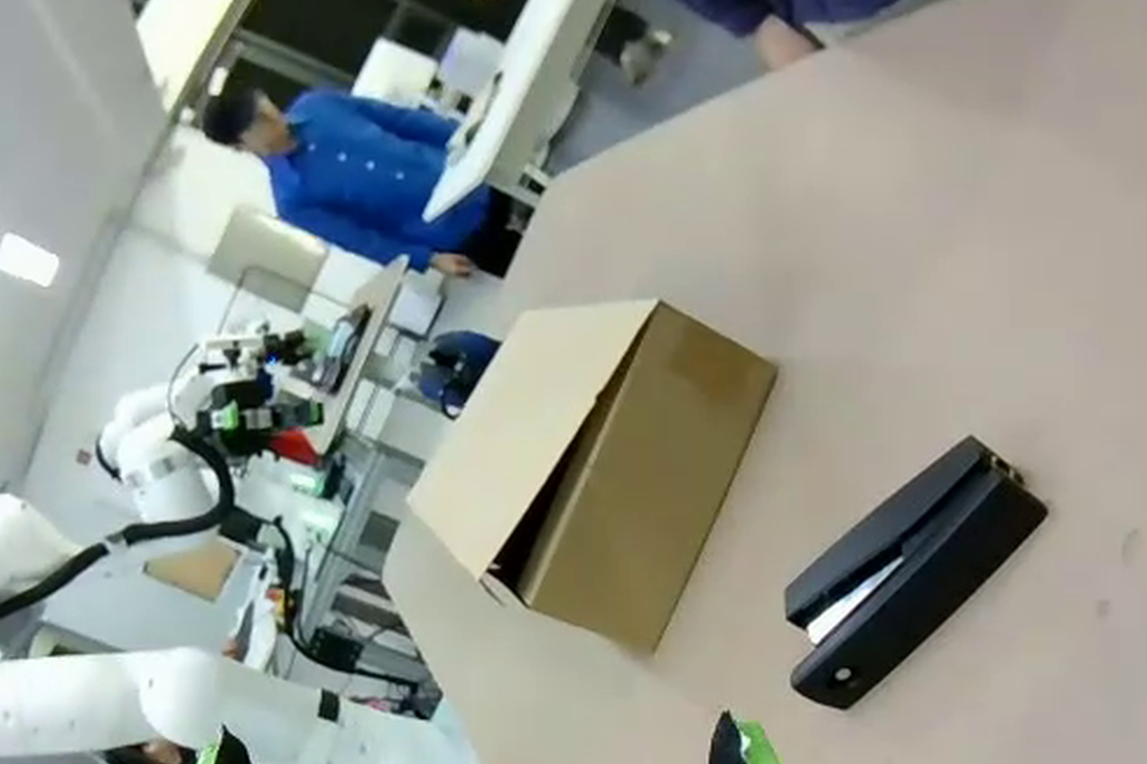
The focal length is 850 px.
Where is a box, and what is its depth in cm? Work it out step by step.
Pixel: (595, 464)
Opposite edges: (517, 605), (660, 301)
Apparent span = sqrt((660 - 517)^2 + (605 - 301)^2) = 336 px
Physical span: about 18.1 cm
Depth = focal length * physical span / apparent span = 850 * 18.1 / 336 = 45.8 cm
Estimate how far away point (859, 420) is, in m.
0.383
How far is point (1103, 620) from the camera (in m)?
0.222
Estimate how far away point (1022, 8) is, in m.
0.329
